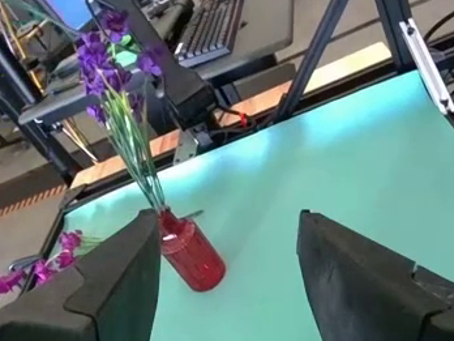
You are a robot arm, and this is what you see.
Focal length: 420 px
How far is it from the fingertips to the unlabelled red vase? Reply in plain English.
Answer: Close to 43.2 cm.
